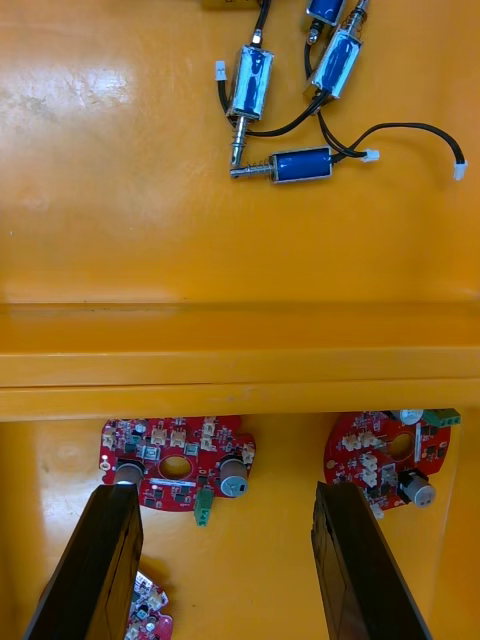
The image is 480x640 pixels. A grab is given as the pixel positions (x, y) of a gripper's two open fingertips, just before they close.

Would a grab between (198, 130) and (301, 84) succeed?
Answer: No

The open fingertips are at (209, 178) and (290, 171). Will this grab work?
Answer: No

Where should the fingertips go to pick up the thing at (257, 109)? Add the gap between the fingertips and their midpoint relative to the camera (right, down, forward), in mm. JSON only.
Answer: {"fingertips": [[202, 124], [282, 117]], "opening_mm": 41, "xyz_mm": [6, -96, 198]}

